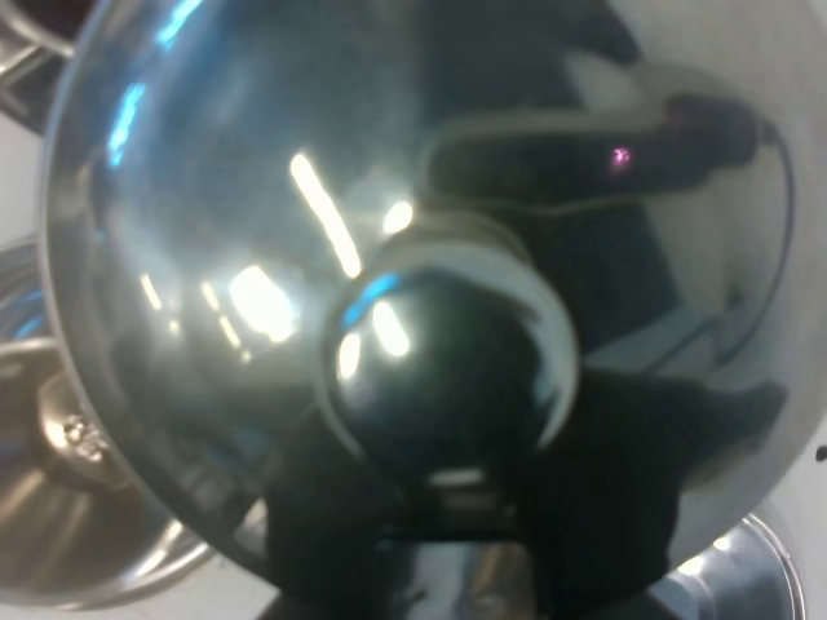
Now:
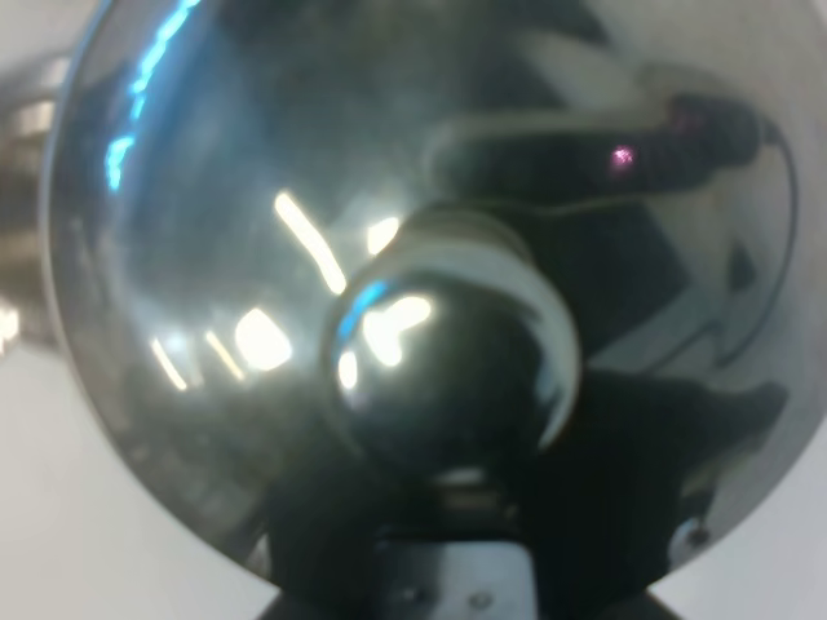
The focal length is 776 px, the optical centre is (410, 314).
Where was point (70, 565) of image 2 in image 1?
out of view
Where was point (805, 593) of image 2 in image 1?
out of view
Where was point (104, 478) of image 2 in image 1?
out of view
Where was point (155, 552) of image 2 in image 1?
out of view
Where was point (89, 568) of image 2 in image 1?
out of view
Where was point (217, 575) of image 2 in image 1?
out of view
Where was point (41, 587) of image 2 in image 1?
out of view
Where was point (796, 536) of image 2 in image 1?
out of view
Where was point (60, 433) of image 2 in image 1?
out of view
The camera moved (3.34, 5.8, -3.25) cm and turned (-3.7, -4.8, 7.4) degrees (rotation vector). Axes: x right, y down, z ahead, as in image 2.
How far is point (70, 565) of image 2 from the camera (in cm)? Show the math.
Same point in image 1: out of view, so can't triangulate
Depth ≈ 26.4 cm
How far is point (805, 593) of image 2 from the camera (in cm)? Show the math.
Same point in image 1: out of view, so can't triangulate
Depth ≈ 29.1 cm
